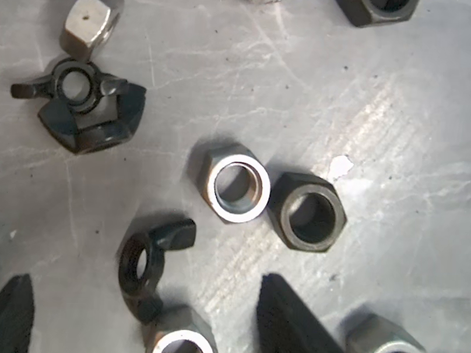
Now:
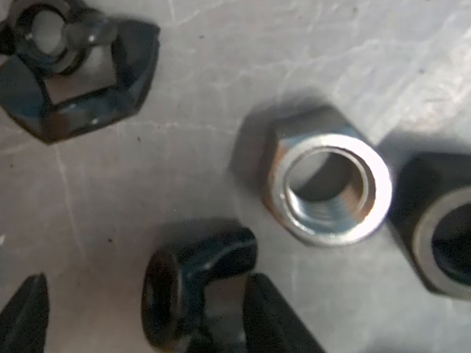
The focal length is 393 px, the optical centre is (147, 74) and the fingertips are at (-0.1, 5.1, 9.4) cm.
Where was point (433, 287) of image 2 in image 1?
[290, 244]
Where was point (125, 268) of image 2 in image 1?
[105, 252]
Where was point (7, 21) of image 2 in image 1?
[51, 75]
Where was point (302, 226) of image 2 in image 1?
[223, 210]
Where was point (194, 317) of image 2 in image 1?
[154, 282]
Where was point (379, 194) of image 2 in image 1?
[264, 190]
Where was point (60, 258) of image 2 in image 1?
[58, 247]
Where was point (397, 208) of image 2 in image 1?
[272, 199]
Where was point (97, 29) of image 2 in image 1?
[117, 85]
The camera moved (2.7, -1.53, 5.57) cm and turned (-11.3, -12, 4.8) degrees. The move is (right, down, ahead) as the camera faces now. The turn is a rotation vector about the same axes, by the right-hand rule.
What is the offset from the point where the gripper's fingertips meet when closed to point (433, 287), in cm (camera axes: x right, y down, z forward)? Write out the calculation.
Match in image 1: (290, 244)
Lens distortion: small
With the camera's turn undone = (290, 244) rotated by (11.3, 12, -4.8) degrees = (391, 155)
Shift in y = 155 - 287 = -132 px
Pixels from centre = 155 - 74 = 81 px
Depth = (focal length × move down - pixels from centre × move ahead) / shift = (393 × (-1.53) - 81 × 5.57) / (-132) = (-601.29 - 451.17) / (-132) = -1052.46 / (-132) = 8.0 cm
Right of the camera ≈ 5.8 cm
Down from the camera ≈ 4.0 cm
From the fingertips = (right, down, depth) - fingertips = (5.8, 4.0, 8.0) - (-0.1, 5.1, 9.4) = (5.9, -1.1, -1.4) cm
Between the fingers? no
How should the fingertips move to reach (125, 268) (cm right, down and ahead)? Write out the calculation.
Match in image 1: (105, 252)
Lens distortion: small
With the camera's turn undone = (105, 252) rotated by (11.3, 12, -4.8) degrees = (199, 165)
Shift in y = 165 - 268 = -103 px
Pixels from centre = 165 - 74 = 91 px
Depth = (focal length × move down - pixels from centre × move ahead) / shift = (393 × (-1.53) - 91 × 5.57) / (-103) = (-601.29 - 506.87) / (-103) = -1108.16 / (-103) = 10.8 cm
Right of the camera ≈ -0.6 cm
Down from the camera ≈ 5.0 cm
From the fingertips = (right, down, depth) - fingertips = (-0.6, 5.0, 10.8) - (-0.1, 5.1, 9.4) = (-0.5, -0.1, 1.4) cm
Between the fingers? maybe
